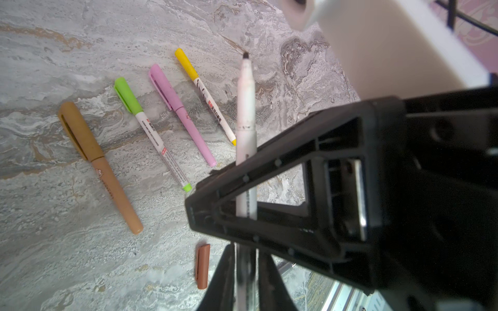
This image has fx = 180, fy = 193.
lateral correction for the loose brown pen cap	Left
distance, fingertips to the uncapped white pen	71 mm
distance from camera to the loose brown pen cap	197 mm
